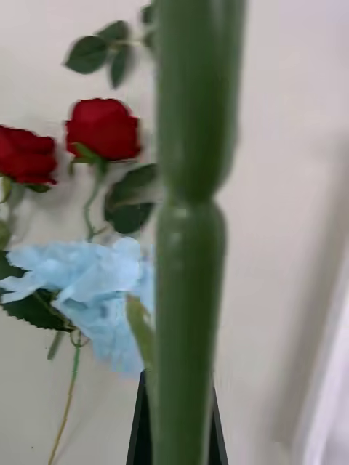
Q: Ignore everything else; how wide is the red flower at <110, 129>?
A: About 7.4 centimetres, judging by the image.
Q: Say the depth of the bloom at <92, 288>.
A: Estimated at 23.0 centimetres.
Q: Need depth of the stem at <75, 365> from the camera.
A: 33.4 centimetres from the camera.
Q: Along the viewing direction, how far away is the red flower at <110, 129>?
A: The red flower at <110, 129> sits about 30.0 centimetres away.
